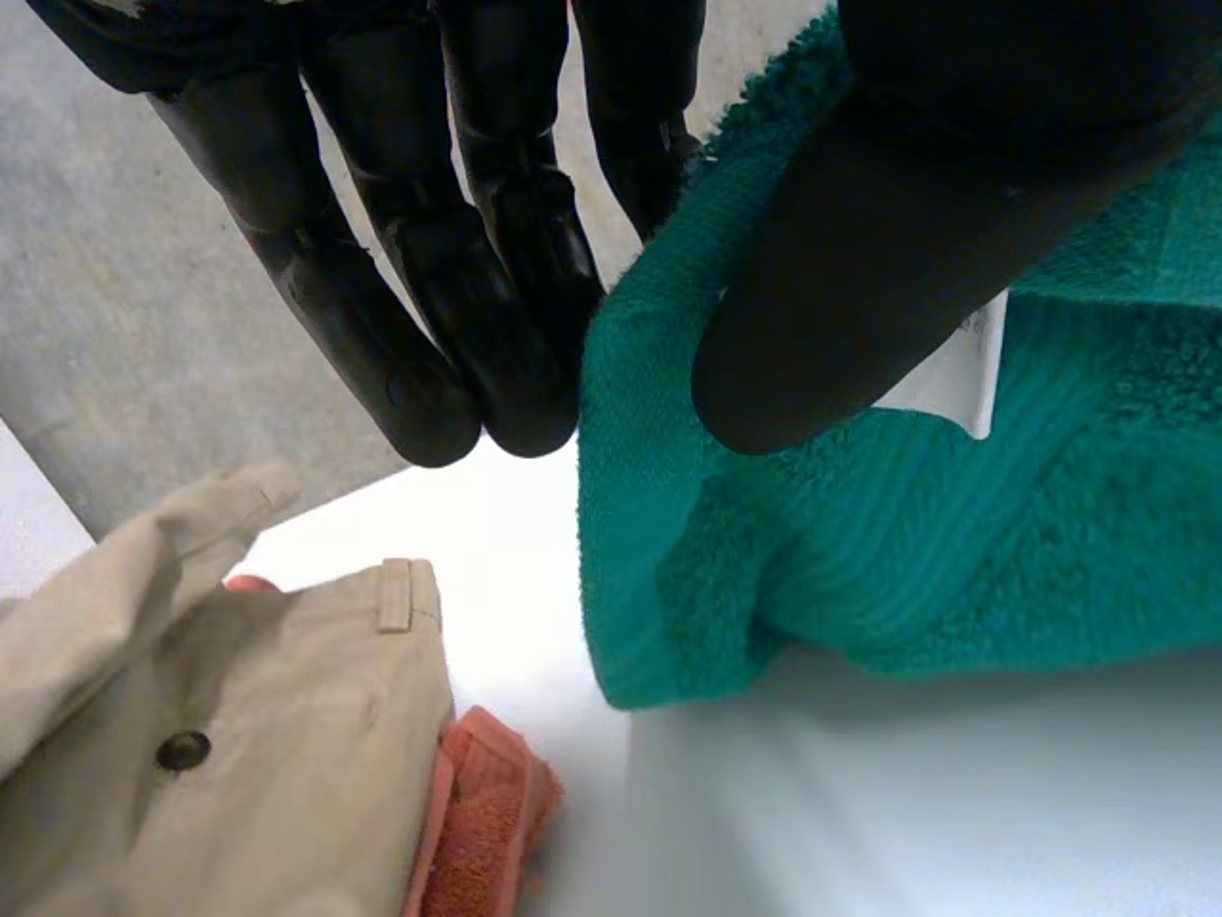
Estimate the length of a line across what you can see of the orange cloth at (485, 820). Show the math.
Physical size ~ 3.5 cm
Edge pixels: (431, 809), (543, 833)
Size in pixels = sqrt((543 - 431)**2 + (833 - 809)**2) = 115 px
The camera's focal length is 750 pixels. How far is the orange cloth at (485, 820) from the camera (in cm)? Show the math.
Distance = focal length * physical size / size in pixels = 750 * 3.5 / 115 = 22.8 cm
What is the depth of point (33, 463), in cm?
53.8
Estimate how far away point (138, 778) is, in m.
0.233
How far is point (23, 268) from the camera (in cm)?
50.9
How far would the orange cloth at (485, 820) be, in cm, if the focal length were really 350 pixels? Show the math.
Distance = focal length * physical size / size in pixels = 350 * 3.5 / 115 = 10.7 cm
